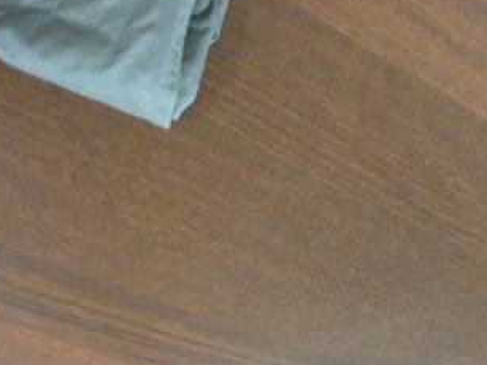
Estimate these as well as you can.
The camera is 37.4 cm above the table.
